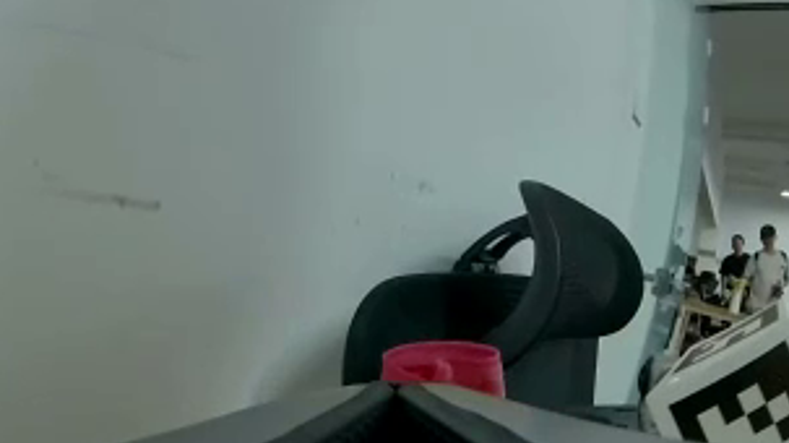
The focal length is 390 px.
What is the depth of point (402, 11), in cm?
36.4
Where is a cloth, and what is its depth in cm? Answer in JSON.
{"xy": [443, 366], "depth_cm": 19.8}
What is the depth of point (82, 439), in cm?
20.3
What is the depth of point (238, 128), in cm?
27.1
